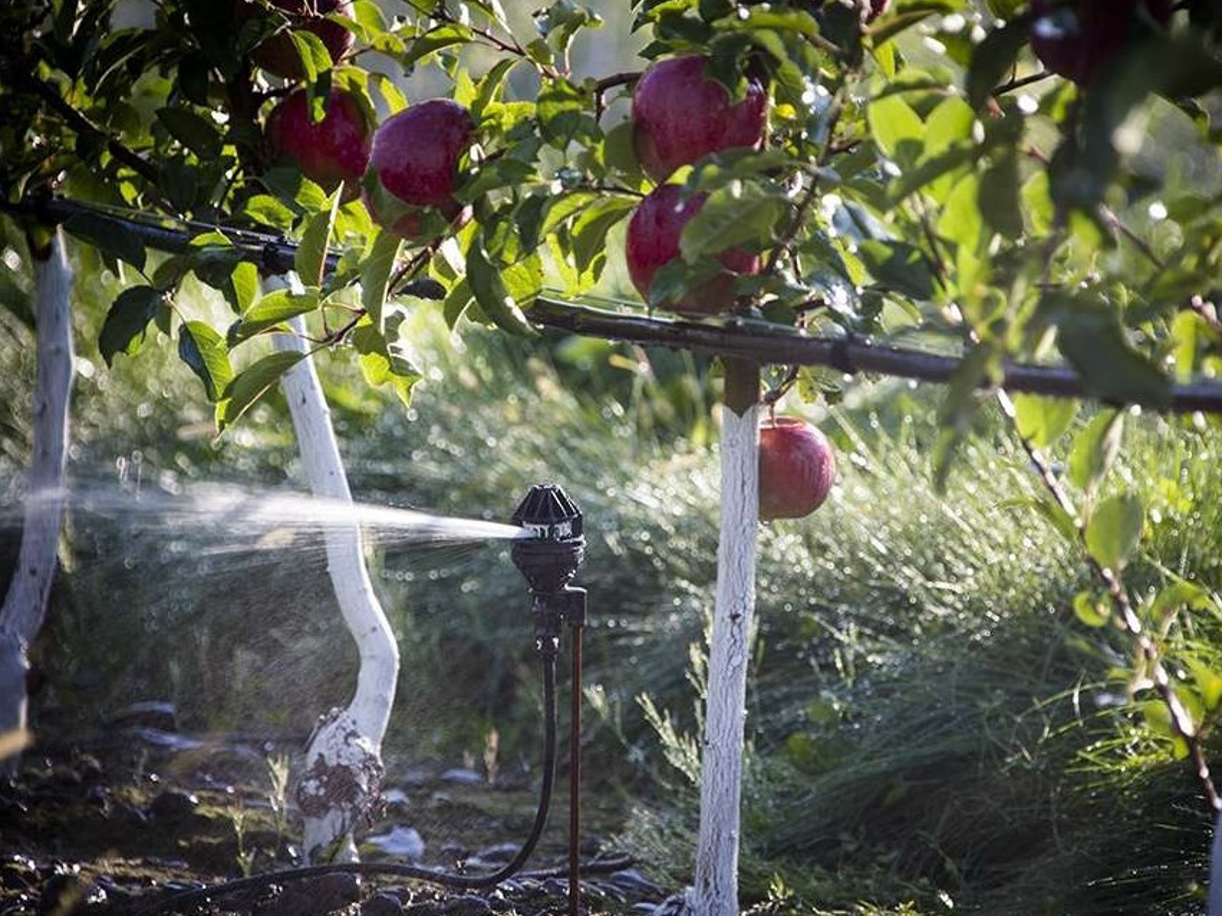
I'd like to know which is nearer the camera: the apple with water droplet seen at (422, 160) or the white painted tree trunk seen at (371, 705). the apple with water droplet
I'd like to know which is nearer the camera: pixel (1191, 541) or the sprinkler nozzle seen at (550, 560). the sprinkler nozzle seen at (550, 560)
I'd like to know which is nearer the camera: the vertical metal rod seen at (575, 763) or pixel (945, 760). the vertical metal rod seen at (575, 763)
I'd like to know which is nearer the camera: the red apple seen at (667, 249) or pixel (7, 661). the red apple seen at (667, 249)
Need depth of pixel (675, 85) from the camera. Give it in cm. 114 centimetres
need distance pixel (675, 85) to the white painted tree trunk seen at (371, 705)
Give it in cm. 58 centimetres
